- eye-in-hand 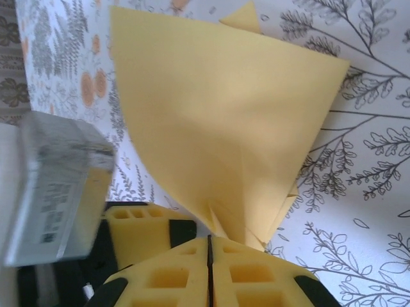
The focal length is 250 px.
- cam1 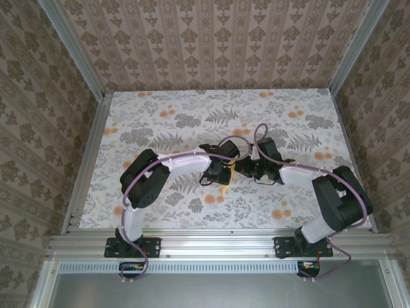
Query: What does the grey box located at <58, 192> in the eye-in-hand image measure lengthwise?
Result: 2.1 inches.
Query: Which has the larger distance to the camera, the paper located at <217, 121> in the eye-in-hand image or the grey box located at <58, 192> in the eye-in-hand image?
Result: It would be the paper.
